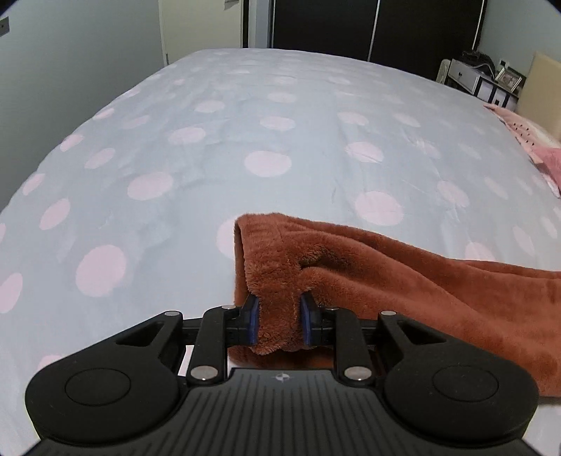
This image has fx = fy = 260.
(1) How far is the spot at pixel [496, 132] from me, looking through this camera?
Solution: 27.2in
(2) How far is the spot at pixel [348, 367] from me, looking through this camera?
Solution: 2.5in
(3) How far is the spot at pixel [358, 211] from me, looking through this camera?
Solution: 13.4in
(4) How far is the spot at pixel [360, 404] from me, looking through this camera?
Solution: 2.0in
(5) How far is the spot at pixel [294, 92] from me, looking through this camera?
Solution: 24.0in
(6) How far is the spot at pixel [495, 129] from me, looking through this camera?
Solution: 28.2in
